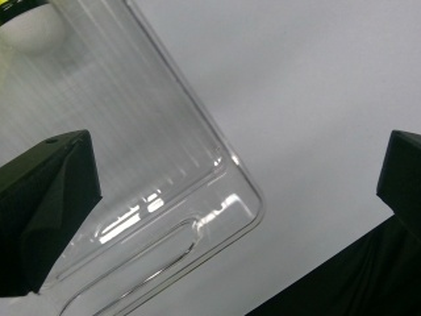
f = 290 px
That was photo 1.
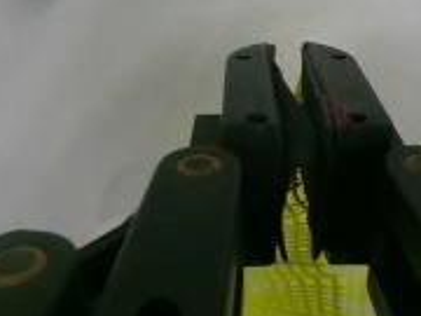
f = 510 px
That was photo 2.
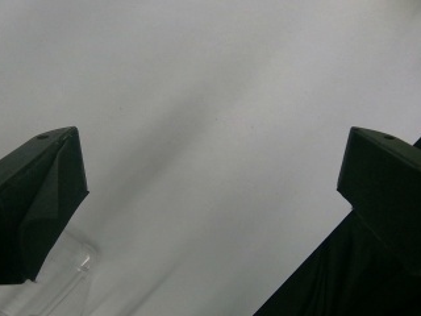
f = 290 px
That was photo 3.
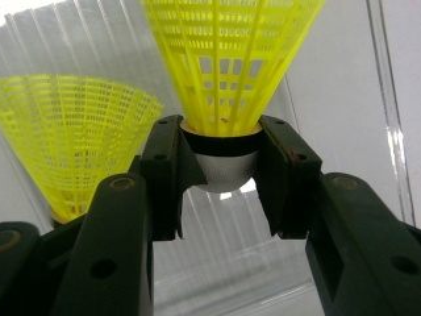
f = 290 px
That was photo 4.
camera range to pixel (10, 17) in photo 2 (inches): 5.4
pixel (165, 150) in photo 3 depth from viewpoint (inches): 6.5
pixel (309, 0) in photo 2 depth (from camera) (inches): 5.0
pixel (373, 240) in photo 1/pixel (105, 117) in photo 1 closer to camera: pixel (105, 117) in photo 1
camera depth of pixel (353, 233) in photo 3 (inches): 11.7
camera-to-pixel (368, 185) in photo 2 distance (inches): 3.1
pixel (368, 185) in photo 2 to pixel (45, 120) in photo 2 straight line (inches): 3.9
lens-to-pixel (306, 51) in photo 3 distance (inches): 6.9
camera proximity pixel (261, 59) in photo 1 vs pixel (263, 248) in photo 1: pixel (261, 59) in photo 1
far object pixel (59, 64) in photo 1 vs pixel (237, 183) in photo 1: pixel (237, 183) in photo 1
